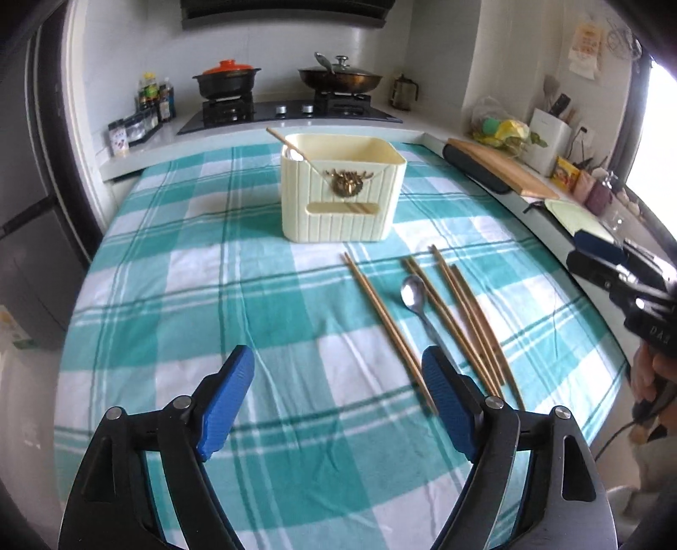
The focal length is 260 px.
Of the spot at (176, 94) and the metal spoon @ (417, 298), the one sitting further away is the spot at (176, 94).
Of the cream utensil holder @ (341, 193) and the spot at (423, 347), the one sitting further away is the cream utensil holder @ (341, 193).
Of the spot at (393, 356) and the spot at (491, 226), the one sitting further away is the spot at (491, 226).
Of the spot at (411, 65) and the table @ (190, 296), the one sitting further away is the spot at (411, 65).
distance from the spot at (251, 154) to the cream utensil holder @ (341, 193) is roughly 41.0 cm
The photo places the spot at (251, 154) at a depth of 58.6 cm.
